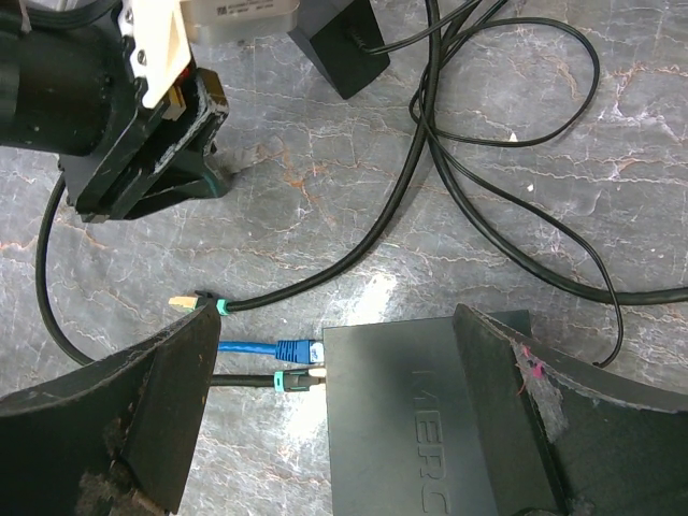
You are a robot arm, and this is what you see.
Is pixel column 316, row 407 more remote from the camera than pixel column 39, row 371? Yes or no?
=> No
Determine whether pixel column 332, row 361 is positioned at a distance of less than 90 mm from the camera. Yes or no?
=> No
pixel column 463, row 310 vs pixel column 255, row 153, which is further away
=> Pixel column 255, row 153
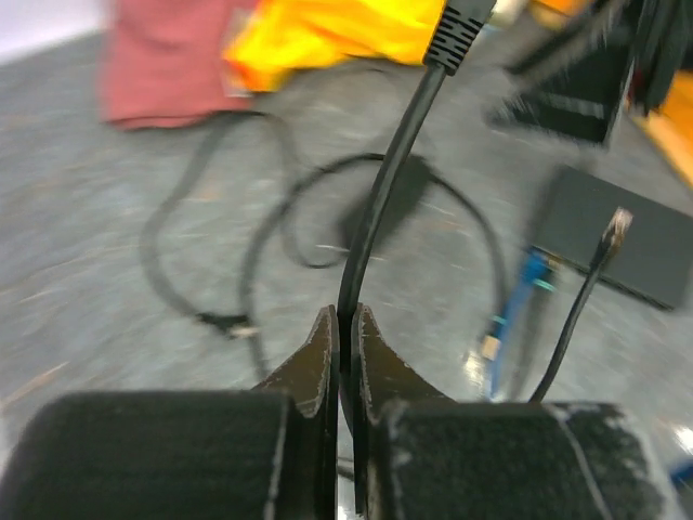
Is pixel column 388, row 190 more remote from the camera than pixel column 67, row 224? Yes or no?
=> No
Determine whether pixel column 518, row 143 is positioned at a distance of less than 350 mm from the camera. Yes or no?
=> No
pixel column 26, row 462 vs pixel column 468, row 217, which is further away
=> Pixel column 468, row 217
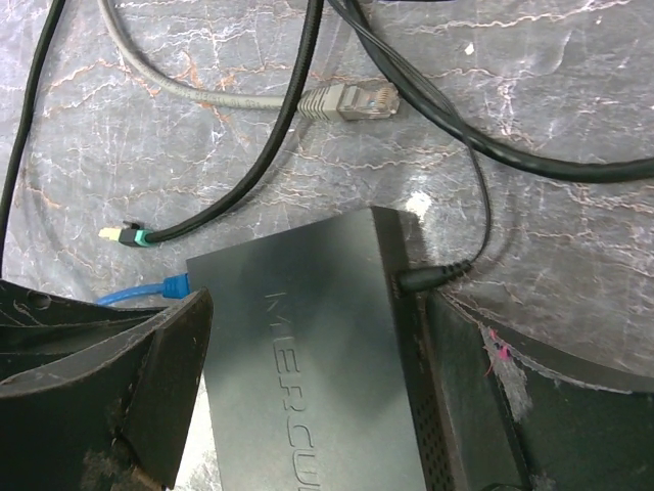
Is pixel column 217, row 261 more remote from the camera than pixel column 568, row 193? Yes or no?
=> Yes
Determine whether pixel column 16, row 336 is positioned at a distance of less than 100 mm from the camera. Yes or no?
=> No
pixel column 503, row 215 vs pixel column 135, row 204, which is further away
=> Pixel column 135, row 204
